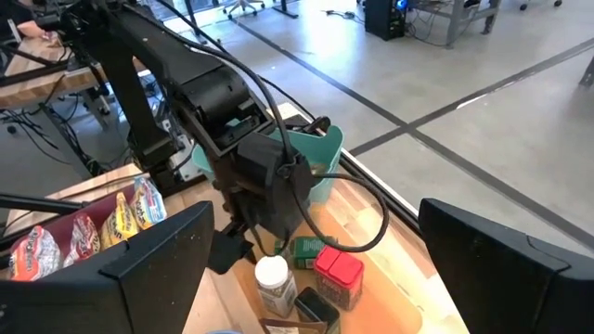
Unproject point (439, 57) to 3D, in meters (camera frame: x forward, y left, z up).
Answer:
(2.940, -1.404, 1.039)

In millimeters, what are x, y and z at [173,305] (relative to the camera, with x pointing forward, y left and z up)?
(79, 32, -37)

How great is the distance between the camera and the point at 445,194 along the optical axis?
1.700 meters

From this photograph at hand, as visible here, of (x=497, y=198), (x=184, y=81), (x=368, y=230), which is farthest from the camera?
(x=497, y=198)

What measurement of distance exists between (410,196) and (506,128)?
0.960 m

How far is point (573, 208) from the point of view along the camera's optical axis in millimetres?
1536

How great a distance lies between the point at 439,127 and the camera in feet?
7.044

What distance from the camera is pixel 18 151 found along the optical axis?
246.3cm

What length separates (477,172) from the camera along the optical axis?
1793 mm

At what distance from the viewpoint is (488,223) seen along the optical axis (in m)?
0.087

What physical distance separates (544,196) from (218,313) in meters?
1.851

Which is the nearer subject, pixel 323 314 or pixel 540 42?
pixel 323 314

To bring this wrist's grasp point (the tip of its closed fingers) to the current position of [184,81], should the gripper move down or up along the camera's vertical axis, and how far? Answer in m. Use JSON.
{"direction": "up", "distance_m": 0.101}

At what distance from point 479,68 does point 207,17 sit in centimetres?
377.2

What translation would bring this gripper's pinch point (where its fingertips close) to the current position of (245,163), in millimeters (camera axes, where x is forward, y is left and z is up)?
(191, 60, 19)

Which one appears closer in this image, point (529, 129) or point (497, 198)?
point (497, 198)

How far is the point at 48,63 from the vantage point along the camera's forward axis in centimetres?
138.6

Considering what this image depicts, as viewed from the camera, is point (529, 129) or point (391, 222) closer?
point (391, 222)

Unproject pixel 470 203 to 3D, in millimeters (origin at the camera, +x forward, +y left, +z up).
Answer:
(1633, -946, -213)

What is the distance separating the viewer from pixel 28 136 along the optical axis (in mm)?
2618

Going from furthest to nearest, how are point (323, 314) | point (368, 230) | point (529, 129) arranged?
point (529, 129) → point (368, 230) → point (323, 314)

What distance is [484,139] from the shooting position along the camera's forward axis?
200.2 cm

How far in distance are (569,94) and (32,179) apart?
401.3 cm

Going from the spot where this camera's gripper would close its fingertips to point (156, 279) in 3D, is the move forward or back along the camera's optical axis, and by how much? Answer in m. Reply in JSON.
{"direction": "back", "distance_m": 0.038}

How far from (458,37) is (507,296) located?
3841mm

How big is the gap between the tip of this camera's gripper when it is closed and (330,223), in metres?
0.490

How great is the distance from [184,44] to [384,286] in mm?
449
